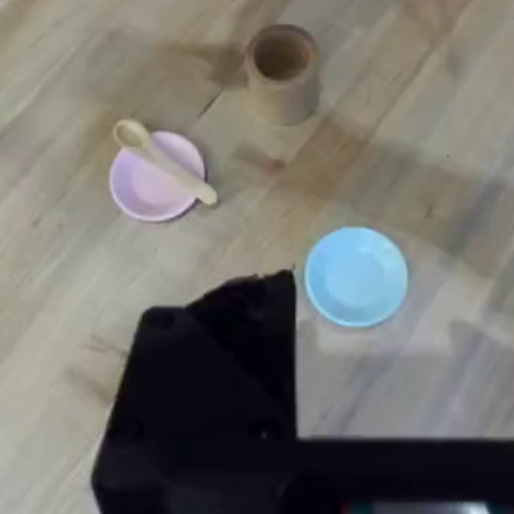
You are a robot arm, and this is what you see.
Let me know whether the blue plate at column 357, row 263 exceeds 4 cm in width. Yes.
Measure how far the pale wooden utensil at column 133, row 136 and the pink plate at column 153, row 199 are from each other. Roughly 5.6 cm.
